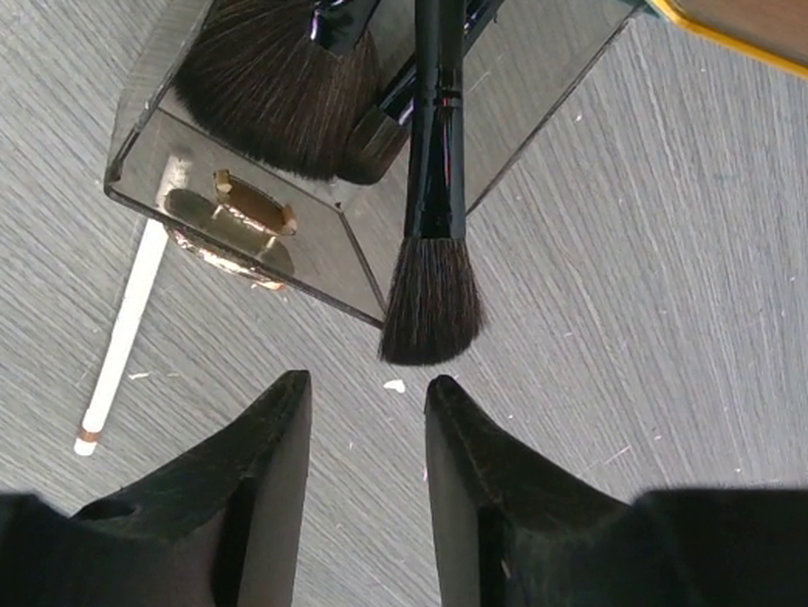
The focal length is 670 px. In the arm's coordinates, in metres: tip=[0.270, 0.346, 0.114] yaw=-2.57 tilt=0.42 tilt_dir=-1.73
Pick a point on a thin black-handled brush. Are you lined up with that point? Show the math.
Thin black-handled brush: at (276, 79)
Where the gripper would land: (283, 209)
Gap right in the image ≈ -0.003 m
Gap up in the image ≈ 0.051 m
Image right, in the arm's axes = (cos(yaw), sin(yaw)) = (cos(-2.57), sin(-2.57)) = (-0.841, -0.541)
Image up, in the arm's axes = (-sin(yaw), cos(yaw)) = (0.541, -0.841)
Move = gap right × image right + gap up × image up = -0.003 × (-0.841, -0.541) + 0.051 × (0.541, -0.841) = (0.030, -0.041) m
New position = tip + move = (0.270, 0.346) + (0.030, -0.041) = (0.300, 0.305) m
Distance to move = √(0.030² + (-0.041)²) = 0.051 m
Lined up (within 0.02 m)? 0.051 ≥ 0.02, so no
